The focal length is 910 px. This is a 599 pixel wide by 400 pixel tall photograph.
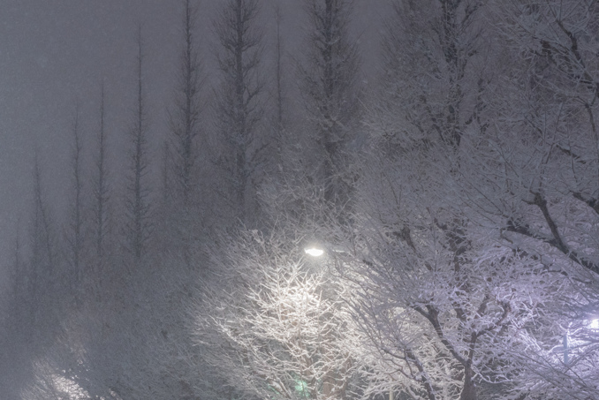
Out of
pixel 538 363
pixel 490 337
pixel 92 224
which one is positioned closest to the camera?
pixel 538 363

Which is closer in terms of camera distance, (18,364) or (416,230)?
(416,230)

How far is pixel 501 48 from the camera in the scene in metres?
21.6

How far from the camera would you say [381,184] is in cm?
2153

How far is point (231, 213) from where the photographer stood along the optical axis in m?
33.7

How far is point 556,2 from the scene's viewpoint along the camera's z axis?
1574cm

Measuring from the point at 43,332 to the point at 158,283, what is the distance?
26.9m

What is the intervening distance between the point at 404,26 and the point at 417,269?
6.86 metres

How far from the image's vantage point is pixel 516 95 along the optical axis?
17.4 metres

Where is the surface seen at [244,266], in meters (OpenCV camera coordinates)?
(-1.81, 2.18, 29.97)

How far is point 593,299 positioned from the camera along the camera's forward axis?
15.1 metres

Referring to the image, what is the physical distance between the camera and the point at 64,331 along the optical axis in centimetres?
5556

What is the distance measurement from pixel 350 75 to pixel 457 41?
7.96 meters

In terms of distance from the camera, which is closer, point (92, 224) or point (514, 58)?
point (514, 58)

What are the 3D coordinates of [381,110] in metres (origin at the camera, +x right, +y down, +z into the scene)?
(2.02, -2.20, 22.60)

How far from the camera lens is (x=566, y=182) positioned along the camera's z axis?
14793 millimetres

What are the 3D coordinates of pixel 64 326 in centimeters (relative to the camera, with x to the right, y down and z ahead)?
(-1370, 736, 5334)

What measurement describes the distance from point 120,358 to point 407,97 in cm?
2408

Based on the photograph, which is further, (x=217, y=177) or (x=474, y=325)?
(x=217, y=177)

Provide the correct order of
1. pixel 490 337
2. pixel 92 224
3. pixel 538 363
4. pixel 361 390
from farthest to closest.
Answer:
pixel 92 224 > pixel 361 390 > pixel 490 337 > pixel 538 363

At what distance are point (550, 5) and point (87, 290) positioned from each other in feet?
141

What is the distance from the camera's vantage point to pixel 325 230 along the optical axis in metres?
25.9

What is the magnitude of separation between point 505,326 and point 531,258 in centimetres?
373
